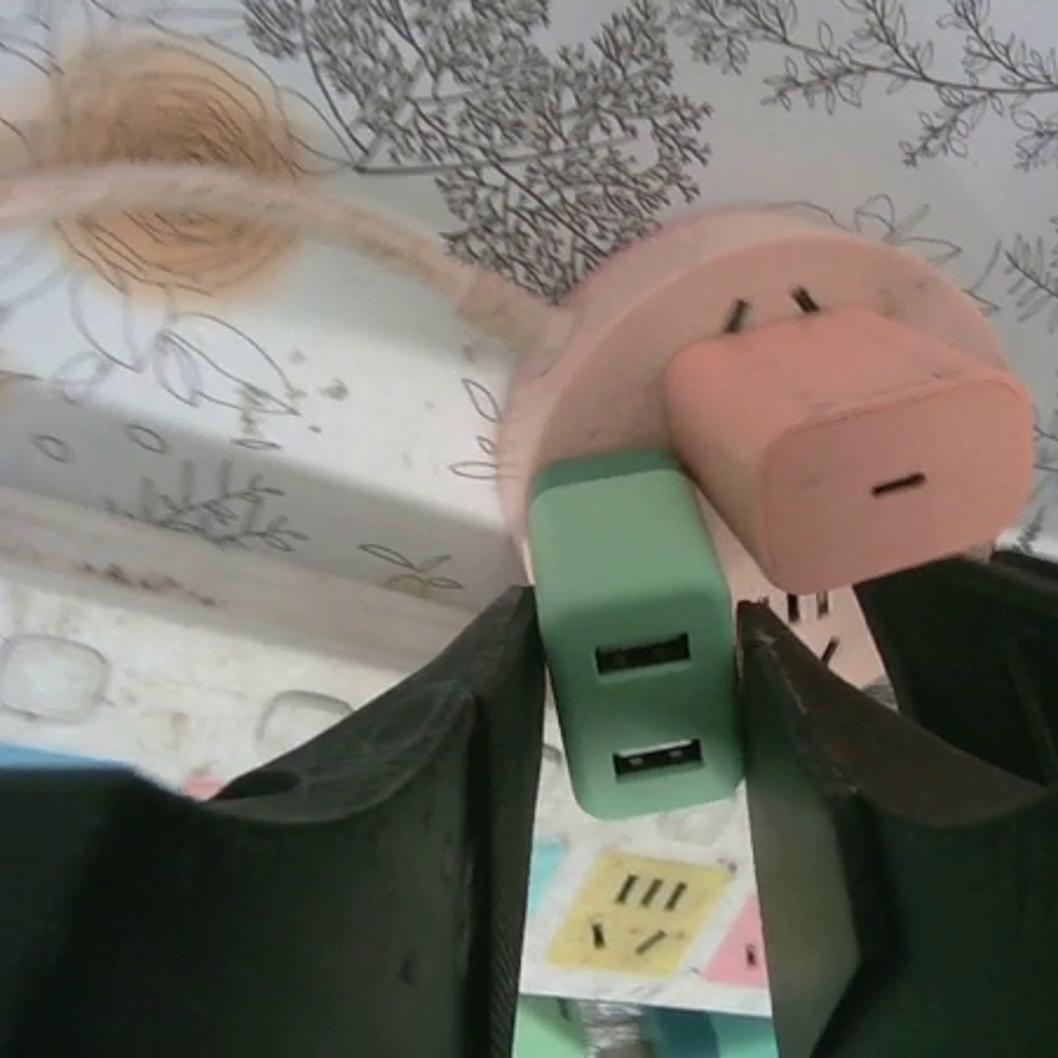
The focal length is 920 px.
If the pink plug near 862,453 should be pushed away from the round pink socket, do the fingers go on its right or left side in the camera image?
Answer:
left
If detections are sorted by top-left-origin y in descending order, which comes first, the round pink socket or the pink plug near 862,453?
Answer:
the pink plug
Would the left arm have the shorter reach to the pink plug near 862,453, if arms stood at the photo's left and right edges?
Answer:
no
